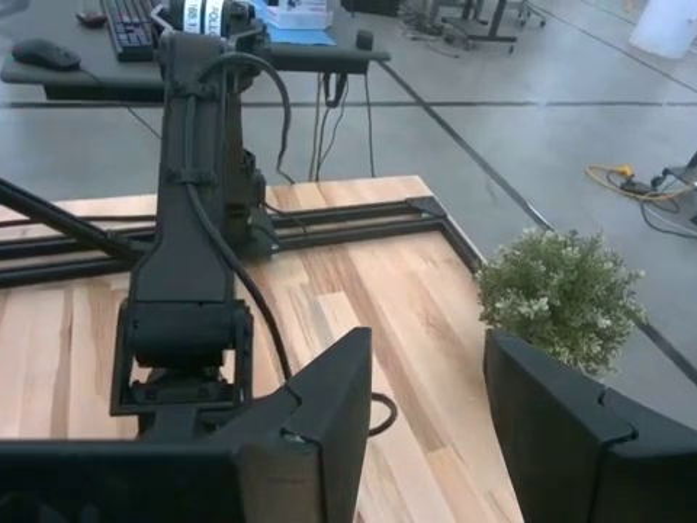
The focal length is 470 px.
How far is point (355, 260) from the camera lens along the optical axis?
2.532 feet

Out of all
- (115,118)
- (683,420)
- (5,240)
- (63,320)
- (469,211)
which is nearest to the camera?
(63,320)

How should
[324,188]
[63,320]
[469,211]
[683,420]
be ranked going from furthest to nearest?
[469,211] > [683,420] > [324,188] > [63,320]

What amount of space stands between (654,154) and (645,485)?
401.5 centimetres

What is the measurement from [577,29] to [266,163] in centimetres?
447.8

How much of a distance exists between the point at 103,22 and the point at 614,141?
11.173ft

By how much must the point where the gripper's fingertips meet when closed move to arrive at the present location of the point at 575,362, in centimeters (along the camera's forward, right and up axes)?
(39.2, 23.3, -9.3)

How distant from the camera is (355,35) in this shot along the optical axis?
1173 mm

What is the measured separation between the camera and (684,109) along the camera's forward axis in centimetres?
408.0

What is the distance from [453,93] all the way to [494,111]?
365mm

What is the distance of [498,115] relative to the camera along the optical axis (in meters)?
3.443

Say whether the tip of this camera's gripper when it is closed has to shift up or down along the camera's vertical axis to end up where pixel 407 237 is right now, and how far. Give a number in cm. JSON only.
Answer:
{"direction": "up", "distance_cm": 6.2}

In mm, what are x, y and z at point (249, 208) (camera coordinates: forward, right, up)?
(696, -142, 77)

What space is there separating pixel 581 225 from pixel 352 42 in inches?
74.67

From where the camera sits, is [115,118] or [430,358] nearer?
[430,358]

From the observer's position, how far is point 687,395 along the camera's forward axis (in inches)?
67.67

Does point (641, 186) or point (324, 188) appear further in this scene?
point (641, 186)

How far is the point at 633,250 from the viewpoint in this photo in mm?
2402

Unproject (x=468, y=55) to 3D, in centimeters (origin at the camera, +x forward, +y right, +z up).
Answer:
(435.7, 113.7, 194.0)

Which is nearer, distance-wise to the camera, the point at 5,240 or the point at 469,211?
the point at 5,240

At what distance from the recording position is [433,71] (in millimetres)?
3932

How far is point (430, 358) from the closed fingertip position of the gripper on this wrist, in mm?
552

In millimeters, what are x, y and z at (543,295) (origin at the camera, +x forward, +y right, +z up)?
(494, 212, -37)

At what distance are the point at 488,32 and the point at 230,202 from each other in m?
4.879

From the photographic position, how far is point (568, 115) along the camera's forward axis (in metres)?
3.622

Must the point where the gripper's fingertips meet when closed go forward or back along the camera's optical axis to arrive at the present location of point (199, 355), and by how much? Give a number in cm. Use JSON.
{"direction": "forward", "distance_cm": 19.3}

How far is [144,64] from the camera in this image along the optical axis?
106.4 centimetres
